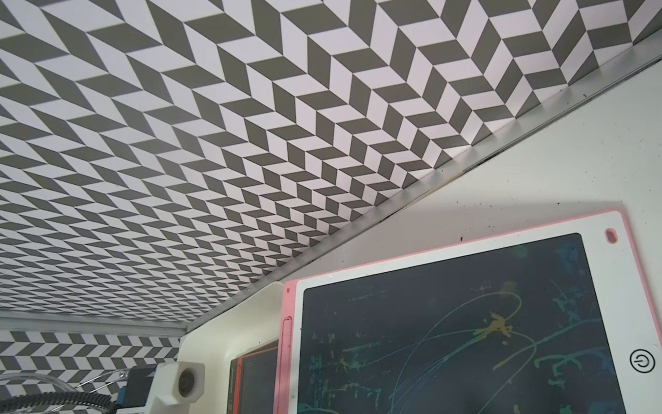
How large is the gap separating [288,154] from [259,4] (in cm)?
13.7

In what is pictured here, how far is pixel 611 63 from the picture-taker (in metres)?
0.24

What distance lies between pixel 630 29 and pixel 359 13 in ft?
0.66

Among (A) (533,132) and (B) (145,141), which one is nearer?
(A) (533,132)

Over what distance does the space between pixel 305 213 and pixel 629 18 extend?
36.2cm

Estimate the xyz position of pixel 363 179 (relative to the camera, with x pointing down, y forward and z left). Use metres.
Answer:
(-0.028, 0.382, -0.040)

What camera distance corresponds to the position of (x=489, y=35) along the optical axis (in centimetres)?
24.0

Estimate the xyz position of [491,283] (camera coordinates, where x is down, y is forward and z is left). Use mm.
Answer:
(52, 221, -119)

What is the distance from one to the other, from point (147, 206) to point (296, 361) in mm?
271

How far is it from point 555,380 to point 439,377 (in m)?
0.08

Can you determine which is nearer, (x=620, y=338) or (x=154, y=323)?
(x=620, y=338)

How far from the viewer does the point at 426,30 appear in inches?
9.57

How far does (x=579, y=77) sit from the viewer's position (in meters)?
0.25

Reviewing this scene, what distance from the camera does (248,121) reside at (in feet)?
1.07

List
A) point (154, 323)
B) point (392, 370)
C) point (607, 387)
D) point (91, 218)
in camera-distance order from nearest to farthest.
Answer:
point (607, 387) < point (392, 370) < point (91, 218) < point (154, 323)

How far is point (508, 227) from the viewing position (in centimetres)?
26.0

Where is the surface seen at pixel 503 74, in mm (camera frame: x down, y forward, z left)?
(-102, 262, -143)

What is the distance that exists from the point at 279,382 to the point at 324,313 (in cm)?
7.2

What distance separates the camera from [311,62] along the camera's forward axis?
274mm

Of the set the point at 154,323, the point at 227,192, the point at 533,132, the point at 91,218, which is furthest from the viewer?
the point at 154,323

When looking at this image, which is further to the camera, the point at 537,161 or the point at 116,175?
the point at 116,175

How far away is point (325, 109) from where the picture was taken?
1.016ft

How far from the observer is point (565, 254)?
20.0 centimetres
